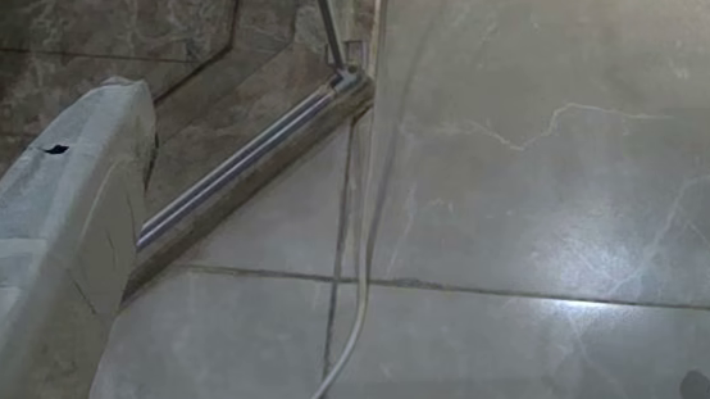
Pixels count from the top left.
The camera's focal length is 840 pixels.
Query: Tell me the distance from the viewpoint to the spot at pixel (262,41).
Result: 73.5cm
Query: Between the spot at pixel (682,185) and the spot at pixel (262,41), how far is it?
Result: 38.6cm
Query: Estimate the true distance between the spot at pixel (494,305) and the spot at pixel (511,291).
Result: 1.9cm
Query: Say the depth of the spot at pixel (482,226).
Result: 70.3cm
Query: Is the camera more than 35cm away from the spot at pixel (494,305)? (Y/N)
Result: Y
Query: the depth at the spot at pixel (511,291)?
Result: 68.9cm
Query: Let me know the depth of the spot at pixel (239,282).
Result: 70.2cm
Query: Can you tell how far the spot at pixel (682,185) is from the camera?
Result: 70.2cm
